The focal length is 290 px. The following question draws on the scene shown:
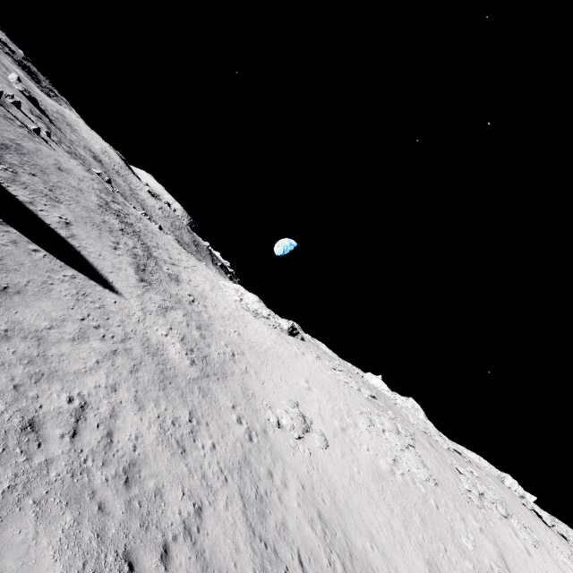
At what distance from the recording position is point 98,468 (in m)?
7.90

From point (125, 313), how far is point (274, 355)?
1627 cm

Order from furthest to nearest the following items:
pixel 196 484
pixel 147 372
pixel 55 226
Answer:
pixel 55 226 > pixel 147 372 > pixel 196 484

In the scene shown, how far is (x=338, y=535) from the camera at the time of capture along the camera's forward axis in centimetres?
1370

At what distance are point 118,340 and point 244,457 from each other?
27.5 feet

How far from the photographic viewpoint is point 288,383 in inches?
1014

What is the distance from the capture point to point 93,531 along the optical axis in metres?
6.51

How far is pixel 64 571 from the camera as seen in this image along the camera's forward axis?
554 cm

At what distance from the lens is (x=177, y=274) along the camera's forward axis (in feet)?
106

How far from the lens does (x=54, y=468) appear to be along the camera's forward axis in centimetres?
702

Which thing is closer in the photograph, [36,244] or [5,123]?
[36,244]

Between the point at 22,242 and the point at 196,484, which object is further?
the point at 22,242

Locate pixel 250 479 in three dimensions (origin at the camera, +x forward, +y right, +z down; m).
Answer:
(12.61, -1.60, 8.49)

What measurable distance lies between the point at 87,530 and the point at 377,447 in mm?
23195

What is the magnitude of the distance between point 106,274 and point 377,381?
139 ft

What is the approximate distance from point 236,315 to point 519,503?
129ft

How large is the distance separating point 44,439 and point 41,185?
21.1 m

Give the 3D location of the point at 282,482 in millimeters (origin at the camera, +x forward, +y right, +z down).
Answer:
(14227, -200, 9714)

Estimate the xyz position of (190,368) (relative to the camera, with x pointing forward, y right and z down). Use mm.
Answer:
(17312, -5816, 4950)

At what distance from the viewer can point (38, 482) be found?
6508 millimetres

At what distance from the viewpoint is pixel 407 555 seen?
15852 mm

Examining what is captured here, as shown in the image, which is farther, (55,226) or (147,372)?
(55,226)

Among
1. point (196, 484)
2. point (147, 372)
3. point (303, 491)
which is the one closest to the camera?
point (196, 484)
